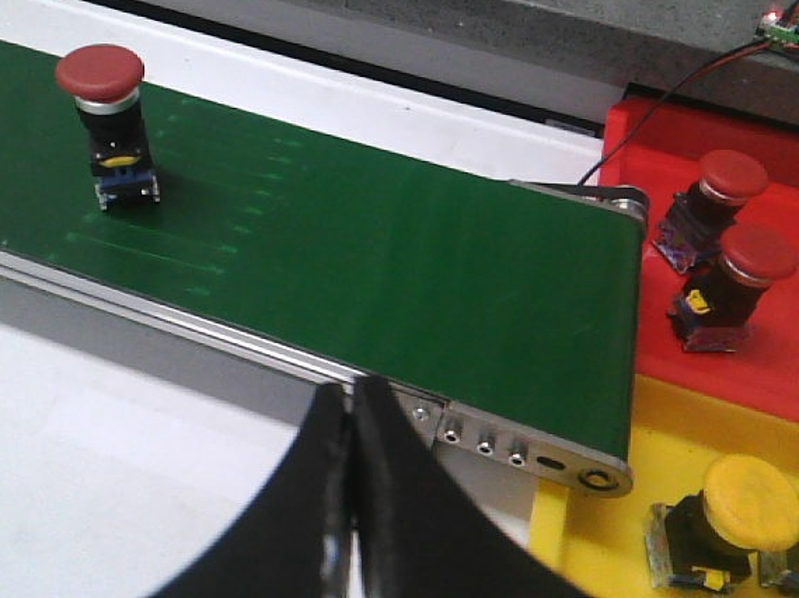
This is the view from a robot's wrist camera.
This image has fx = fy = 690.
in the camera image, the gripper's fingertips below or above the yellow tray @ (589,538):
above
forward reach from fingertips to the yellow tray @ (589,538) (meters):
0.162
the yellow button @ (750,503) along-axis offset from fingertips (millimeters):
117
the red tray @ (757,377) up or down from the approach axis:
down
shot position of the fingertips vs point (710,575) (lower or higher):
higher
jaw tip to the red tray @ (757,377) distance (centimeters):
36.6
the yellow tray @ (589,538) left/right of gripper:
right
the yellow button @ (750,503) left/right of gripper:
right
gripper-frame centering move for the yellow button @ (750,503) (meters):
right 0.150; down 0.114
